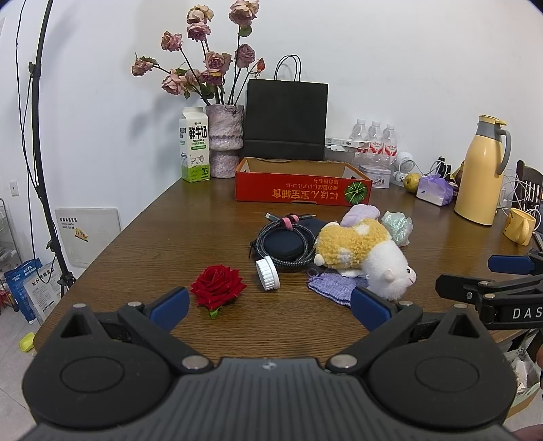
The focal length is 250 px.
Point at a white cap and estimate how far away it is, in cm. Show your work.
Pixel: (266, 270)
Opposite edges: (262, 258), (273, 288)
Size in the image = √((273 - 262)² + (288 - 258)²) = 32 px
Actual size ≈ 3.6 cm
Distance = focal length × actual size / size in the image = 250 × 3.6 / 32 = 28.1 cm
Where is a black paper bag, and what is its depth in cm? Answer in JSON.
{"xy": [285, 117], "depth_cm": 72.1}
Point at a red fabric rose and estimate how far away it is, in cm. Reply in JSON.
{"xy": [217, 285], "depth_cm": 25.4}
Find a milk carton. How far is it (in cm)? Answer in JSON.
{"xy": [193, 123], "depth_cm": 67.2}
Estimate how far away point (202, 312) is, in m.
0.255
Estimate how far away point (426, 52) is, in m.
0.688
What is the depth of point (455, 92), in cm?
74.9
